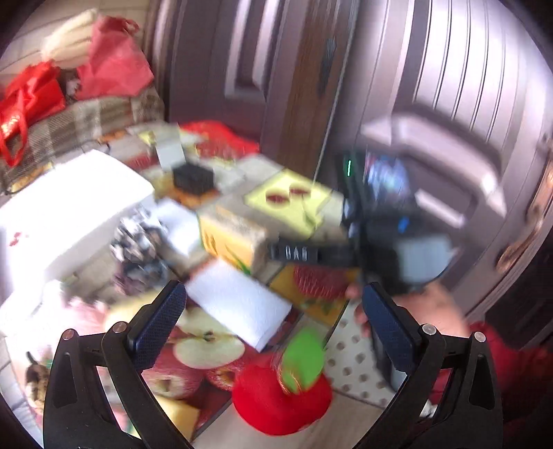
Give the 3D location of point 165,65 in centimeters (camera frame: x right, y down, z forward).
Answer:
(-41.8, -62.1, 56.8)

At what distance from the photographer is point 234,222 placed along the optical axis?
210 millimetres

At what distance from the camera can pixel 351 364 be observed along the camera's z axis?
0.16 m

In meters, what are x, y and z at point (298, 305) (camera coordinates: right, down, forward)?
(0.025, 0.082, 0.210)

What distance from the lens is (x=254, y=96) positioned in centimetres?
64.2

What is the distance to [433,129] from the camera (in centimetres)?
38.7

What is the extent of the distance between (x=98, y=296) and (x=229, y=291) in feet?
0.49

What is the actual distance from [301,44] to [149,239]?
1.628 feet

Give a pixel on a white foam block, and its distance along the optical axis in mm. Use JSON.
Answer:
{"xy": [238, 304], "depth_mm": 179}

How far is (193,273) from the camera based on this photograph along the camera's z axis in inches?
8.55

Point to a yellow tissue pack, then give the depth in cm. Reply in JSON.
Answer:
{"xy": [232, 238], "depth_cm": 19.9}

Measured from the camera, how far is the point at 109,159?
0.948 feet

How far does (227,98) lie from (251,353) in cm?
82.8

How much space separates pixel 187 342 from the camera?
15.9 cm

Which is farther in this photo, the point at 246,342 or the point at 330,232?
the point at 330,232

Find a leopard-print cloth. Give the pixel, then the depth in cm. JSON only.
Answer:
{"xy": [138, 242], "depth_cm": 19.0}

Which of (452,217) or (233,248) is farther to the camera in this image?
(452,217)

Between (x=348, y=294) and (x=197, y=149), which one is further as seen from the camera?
(x=197, y=149)

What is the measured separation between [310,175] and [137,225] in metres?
0.42

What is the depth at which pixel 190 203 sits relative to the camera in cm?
30.8
